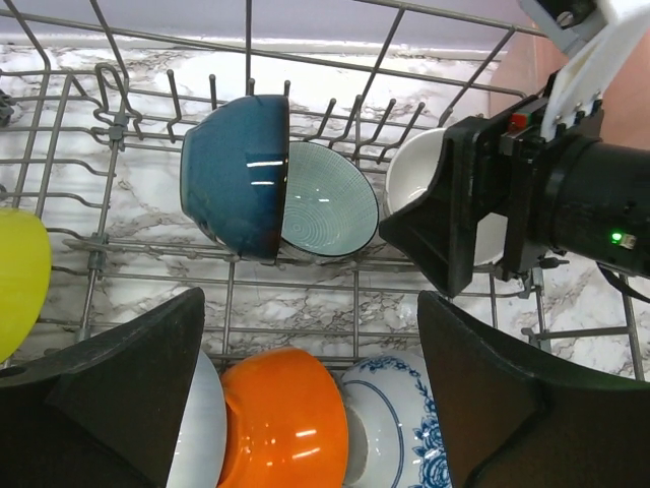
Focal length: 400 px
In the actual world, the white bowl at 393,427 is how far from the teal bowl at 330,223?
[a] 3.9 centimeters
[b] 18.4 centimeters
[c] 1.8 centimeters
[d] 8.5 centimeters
b
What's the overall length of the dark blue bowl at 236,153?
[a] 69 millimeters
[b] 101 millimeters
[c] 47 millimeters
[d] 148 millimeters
b
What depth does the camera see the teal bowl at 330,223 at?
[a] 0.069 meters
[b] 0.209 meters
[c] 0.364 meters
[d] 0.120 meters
c
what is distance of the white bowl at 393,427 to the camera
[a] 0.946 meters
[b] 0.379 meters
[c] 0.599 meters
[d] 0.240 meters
d
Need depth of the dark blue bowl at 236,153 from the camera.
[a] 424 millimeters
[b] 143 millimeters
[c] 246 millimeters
c
